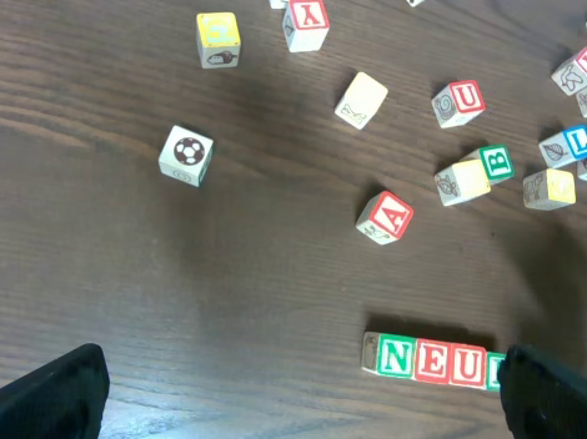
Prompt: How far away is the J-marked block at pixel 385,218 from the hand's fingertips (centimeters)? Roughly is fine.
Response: 23 centimeters

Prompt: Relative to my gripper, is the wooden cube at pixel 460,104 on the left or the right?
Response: Right

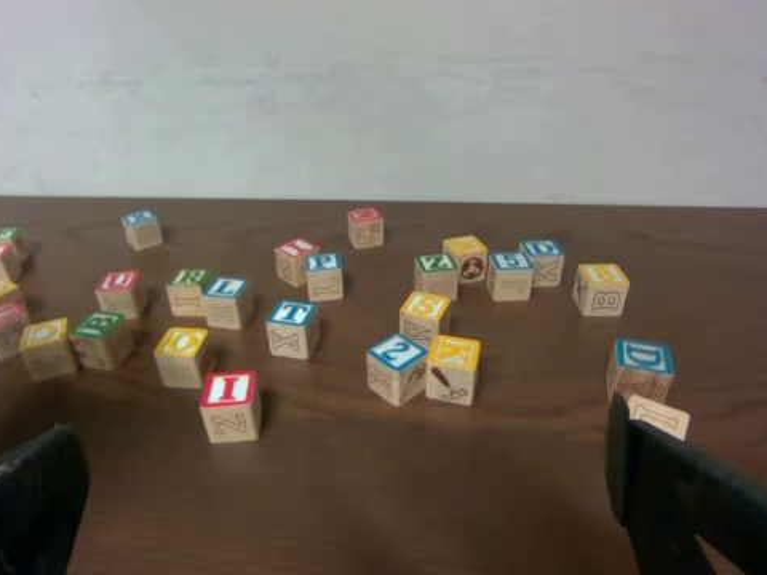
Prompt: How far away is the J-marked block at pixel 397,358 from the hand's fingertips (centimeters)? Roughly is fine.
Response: 23 centimeters

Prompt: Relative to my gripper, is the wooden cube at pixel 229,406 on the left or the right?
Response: Left

